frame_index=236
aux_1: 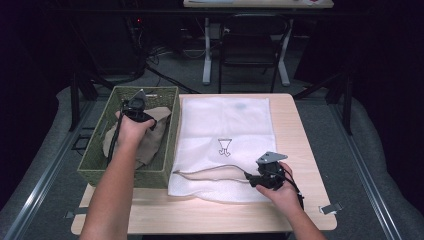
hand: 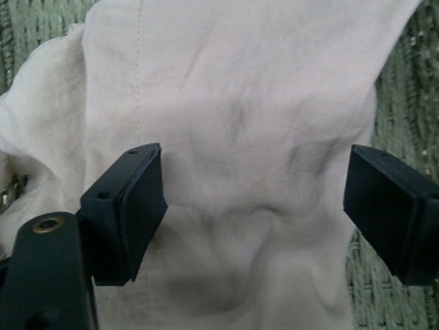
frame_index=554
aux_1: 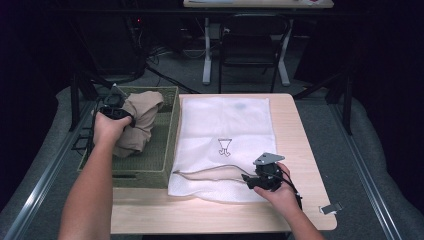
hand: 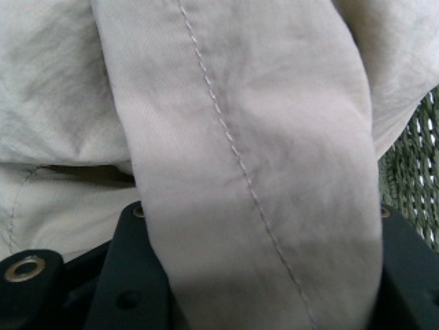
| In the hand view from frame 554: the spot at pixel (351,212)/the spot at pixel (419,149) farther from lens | the spot at pixel (419,149) |
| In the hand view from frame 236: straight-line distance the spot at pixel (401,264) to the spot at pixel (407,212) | 15 mm |
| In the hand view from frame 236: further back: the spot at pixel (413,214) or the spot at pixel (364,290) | the spot at pixel (364,290) |
